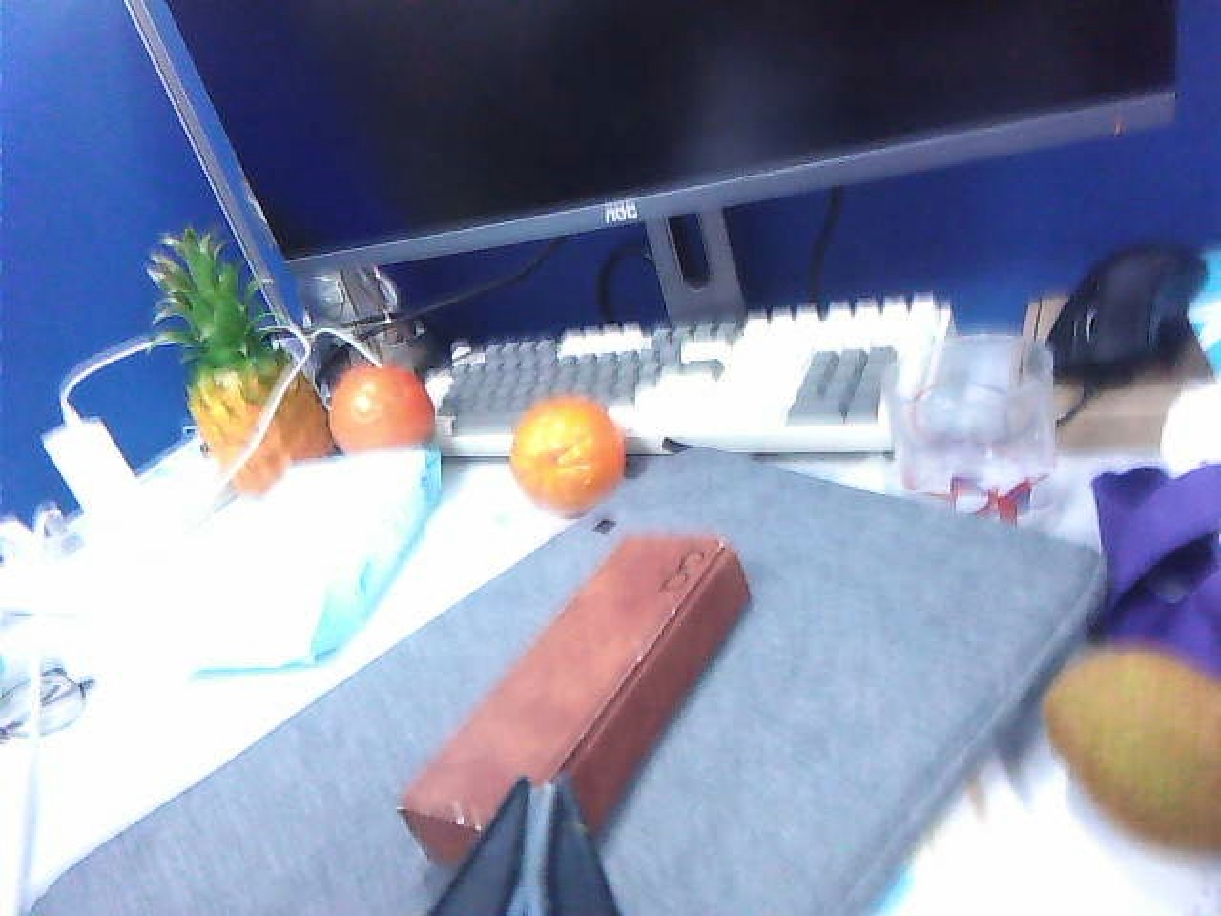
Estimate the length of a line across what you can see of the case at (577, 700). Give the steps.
Physical size ~ 6.6 cm
Endpoints: (524, 654), (645, 759)
Size in the image = sqrt((645 - 524)**2 + (759 - 654)**2) = 160 px
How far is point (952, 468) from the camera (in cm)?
42.4
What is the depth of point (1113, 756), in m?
0.272
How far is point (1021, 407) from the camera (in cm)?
40.8
